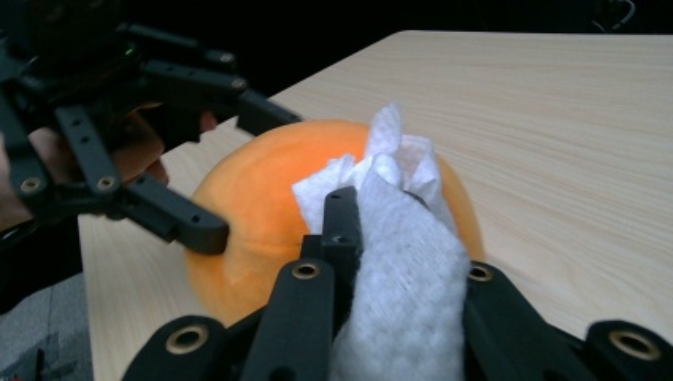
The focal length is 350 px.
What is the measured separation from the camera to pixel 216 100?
18.0 centimetres

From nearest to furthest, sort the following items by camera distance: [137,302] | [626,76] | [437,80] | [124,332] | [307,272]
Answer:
[307,272] → [124,332] → [137,302] → [626,76] → [437,80]

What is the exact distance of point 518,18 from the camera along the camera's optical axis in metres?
1.436

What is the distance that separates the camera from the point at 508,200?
0.244 m

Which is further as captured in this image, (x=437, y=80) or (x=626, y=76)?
(x=437, y=80)

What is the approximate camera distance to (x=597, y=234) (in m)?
0.204

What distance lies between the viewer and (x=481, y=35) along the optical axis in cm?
52.1

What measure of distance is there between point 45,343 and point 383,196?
64.03 inches

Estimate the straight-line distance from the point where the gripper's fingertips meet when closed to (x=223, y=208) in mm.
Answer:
53

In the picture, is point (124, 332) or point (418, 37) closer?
point (124, 332)

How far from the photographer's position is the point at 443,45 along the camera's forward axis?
532 millimetres

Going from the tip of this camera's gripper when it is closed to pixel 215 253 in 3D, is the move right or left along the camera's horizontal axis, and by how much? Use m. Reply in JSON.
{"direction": "left", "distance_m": 0.053}

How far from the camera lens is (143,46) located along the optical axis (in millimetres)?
178

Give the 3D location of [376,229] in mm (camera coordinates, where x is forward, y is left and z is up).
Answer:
(77, -9, -9)

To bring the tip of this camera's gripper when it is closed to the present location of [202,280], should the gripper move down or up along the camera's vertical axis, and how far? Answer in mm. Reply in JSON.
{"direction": "down", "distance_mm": 28}

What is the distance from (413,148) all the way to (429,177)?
0.036 feet

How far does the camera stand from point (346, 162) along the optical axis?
0.104m

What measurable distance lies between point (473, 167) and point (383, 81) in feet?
0.791

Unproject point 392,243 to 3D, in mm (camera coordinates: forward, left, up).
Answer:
(72, -12, -11)

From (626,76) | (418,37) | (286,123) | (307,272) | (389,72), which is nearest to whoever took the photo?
(307,272)

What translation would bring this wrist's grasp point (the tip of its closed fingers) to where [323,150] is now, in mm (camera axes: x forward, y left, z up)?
(17, 14, 22)

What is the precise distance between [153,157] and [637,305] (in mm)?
265

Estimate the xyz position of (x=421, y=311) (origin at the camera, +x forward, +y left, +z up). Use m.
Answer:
(0.060, -0.015, -0.021)

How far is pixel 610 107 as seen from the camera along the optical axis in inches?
11.71

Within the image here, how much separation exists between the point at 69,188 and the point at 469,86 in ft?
1.288

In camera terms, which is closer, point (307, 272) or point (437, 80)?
point (307, 272)

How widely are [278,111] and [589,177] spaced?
8.65 inches
